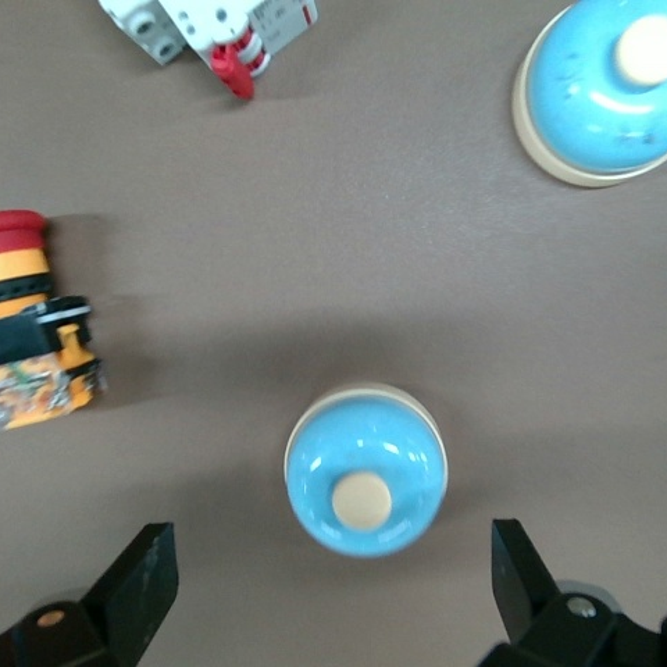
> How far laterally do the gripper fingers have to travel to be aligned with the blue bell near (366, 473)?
1.0 cm right
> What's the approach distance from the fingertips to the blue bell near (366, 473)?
2.0 cm
